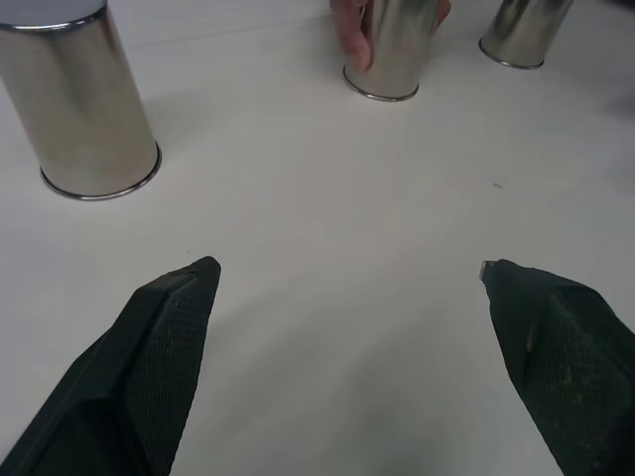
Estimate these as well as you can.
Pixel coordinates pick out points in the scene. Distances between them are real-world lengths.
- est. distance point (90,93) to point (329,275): 13.3cm
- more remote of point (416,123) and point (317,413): point (416,123)
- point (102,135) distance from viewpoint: 18.3cm
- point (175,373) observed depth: 7.3cm
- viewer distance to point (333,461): 12.9cm
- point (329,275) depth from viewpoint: 18.4cm
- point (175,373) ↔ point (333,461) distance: 8.1cm
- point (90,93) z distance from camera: 16.9cm
